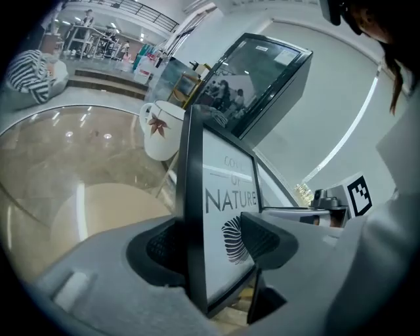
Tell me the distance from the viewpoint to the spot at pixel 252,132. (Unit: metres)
0.418 metres.

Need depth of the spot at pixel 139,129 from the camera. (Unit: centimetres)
86.9 centimetres.

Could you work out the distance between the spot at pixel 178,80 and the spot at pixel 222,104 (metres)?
1.143 metres.

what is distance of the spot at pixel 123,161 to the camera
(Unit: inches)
21.5 inches.

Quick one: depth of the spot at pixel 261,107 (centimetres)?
31.4 centimetres.

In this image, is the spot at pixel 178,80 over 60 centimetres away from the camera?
Yep.

